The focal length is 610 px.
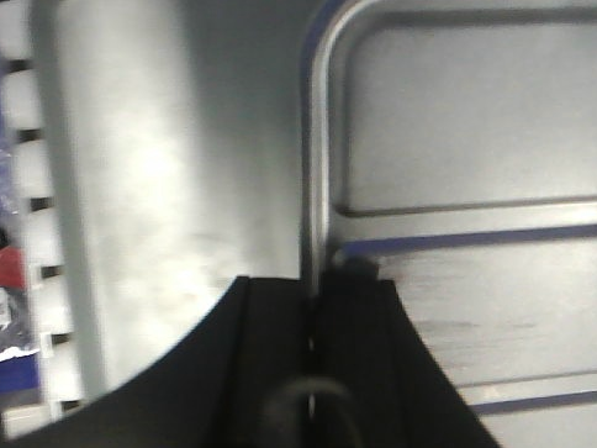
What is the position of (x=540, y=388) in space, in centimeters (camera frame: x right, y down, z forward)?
(5.8, 3.9, 15.0)

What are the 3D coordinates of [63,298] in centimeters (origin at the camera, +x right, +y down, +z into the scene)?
(-10.5, 3.3, 27.7)

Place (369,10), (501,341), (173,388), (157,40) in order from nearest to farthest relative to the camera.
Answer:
(173,388), (369,10), (501,341), (157,40)

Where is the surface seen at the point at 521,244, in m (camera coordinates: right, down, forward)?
(0.049, 0.005, 0.136)

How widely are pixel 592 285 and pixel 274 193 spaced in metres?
0.165

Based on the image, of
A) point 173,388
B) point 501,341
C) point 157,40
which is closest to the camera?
point 173,388

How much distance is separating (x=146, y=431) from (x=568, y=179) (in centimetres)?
10.3

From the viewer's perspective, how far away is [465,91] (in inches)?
4.69

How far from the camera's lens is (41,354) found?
0.925 ft

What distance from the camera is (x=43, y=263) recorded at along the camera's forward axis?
0.909ft

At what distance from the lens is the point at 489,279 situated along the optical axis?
0.450ft

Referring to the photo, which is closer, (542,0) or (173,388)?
(173,388)

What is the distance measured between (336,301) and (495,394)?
0.065 m

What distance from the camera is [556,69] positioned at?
119 millimetres

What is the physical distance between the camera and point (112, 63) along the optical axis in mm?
281

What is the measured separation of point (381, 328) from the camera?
9.8cm

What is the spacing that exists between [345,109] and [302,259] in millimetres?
31

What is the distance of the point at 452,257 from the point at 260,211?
0.518 feet

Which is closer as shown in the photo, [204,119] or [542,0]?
[542,0]

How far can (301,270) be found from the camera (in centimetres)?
11.6

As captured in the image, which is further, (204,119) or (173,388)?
(204,119)

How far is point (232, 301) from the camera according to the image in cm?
10.4

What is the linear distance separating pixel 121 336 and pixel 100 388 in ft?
0.082
